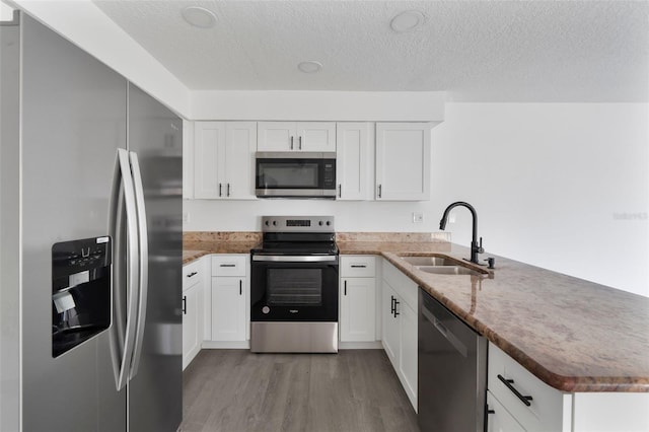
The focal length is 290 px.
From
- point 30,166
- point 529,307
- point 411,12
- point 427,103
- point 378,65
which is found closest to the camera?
point 30,166

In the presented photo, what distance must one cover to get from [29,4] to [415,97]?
2.75 m

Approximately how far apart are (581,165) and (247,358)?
402 centimetres

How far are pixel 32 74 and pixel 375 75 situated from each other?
230 centimetres

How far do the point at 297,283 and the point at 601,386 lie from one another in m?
2.16

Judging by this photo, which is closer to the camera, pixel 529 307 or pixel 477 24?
pixel 529 307

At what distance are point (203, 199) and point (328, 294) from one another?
1683mm

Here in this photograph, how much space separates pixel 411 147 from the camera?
2910 mm

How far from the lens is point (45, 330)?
29.4 inches

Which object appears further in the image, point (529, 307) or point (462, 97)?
point (462, 97)

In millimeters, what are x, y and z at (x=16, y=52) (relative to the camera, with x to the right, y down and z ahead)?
(-743, -395, 691)

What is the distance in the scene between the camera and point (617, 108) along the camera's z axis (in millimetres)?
3164

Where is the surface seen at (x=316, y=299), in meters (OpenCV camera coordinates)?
(-0.07, 0.76, 2.61)

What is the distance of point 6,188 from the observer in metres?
0.69

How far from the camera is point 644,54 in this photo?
215cm

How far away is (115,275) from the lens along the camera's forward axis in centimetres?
99

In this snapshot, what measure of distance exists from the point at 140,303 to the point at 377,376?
187 centimetres

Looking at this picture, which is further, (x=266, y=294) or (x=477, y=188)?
(x=477, y=188)

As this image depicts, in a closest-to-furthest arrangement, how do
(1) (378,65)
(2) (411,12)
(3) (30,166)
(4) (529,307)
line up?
1. (3) (30,166)
2. (4) (529,307)
3. (2) (411,12)
4. (1) (378,65)

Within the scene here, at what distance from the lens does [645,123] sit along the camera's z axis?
10.4 ft

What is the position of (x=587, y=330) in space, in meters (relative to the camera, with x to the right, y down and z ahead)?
(0.81, 0.35, 0.88)

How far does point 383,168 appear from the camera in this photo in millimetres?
2918

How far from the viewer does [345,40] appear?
1.95 m
